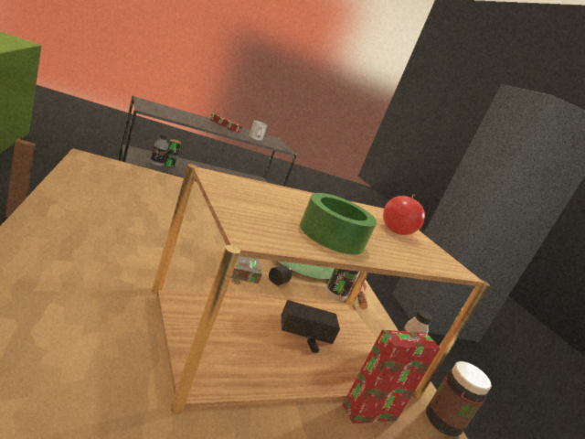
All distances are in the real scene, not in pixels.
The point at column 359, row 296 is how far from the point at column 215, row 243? About 0.382 metres
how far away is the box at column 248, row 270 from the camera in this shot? About 0.953 metres
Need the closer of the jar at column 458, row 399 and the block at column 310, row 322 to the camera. The jar
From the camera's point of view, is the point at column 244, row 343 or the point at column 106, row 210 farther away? The point at column 106, row 210
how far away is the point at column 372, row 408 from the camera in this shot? About 0.680 metres
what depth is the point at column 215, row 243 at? About 1.071 metres
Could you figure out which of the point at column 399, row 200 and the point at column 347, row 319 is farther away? The point at column 347, row 319
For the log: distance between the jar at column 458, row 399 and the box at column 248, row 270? About 0.486 metres
